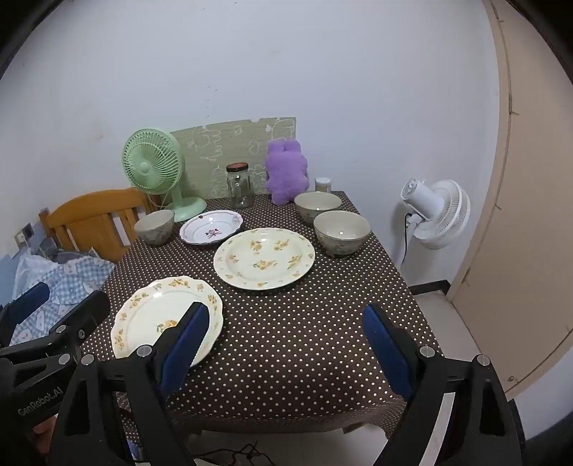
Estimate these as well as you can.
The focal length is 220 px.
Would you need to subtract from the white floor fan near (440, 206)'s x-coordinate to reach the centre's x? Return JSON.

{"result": "yes"}

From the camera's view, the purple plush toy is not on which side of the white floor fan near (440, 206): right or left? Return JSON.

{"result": "right"}

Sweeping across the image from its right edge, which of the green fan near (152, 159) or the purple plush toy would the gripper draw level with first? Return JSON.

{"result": "the purple plush toy"}

